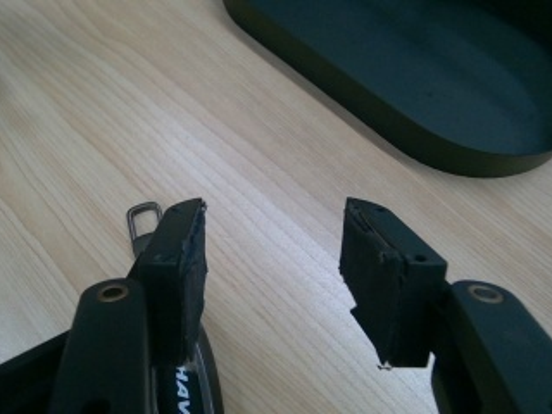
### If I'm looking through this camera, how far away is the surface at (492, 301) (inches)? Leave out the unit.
2.7

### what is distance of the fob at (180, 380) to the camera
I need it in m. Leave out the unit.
0.174

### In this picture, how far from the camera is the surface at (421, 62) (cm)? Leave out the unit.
28.3

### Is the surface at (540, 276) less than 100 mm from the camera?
No

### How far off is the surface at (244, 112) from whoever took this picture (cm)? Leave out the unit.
26.1

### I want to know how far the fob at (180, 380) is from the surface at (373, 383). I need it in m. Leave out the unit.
0.099

